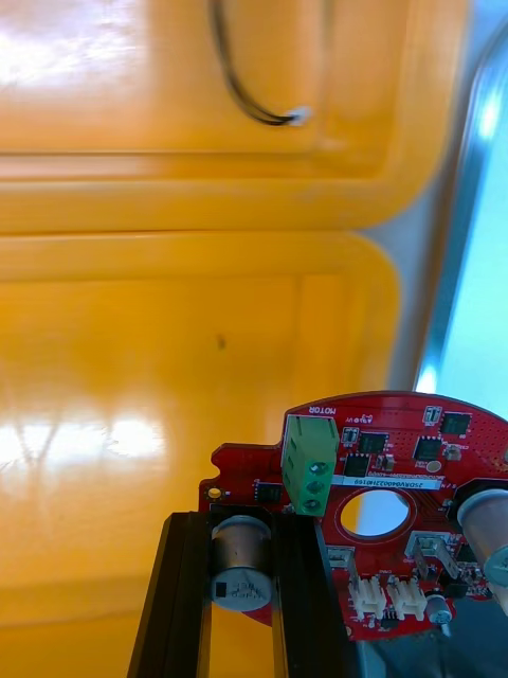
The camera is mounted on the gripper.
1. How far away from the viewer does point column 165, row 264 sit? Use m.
Roughly 0.129 m.
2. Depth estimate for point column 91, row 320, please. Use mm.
Roughly 202 mm.
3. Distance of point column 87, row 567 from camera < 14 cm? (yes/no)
No.
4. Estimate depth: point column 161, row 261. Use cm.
Roughly 12.9 cm.
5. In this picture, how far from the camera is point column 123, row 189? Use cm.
Roughly 11.9 cm.
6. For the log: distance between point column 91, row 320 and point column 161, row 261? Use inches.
Roughly 3.5 in.
